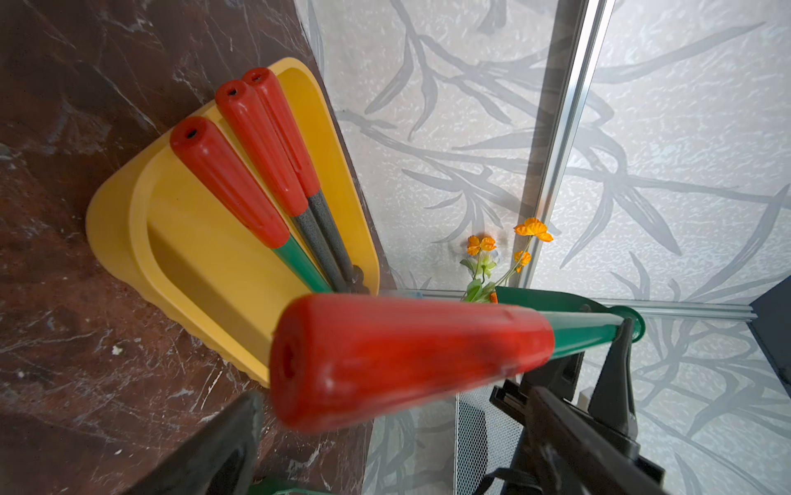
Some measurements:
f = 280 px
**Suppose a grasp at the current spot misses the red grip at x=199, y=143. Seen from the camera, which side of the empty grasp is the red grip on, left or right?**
left

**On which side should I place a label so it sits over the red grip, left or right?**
left

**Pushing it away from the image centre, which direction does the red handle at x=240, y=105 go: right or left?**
left

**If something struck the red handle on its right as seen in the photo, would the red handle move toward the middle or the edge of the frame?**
the edge

